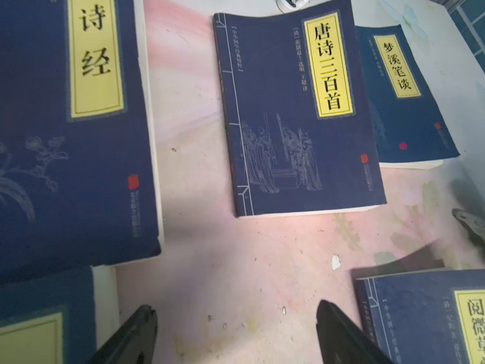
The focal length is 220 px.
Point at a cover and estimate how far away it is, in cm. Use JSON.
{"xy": [305, 166], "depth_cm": 17.6}
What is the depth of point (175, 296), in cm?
12.8
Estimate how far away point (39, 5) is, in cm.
13.2
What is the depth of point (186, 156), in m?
0.157
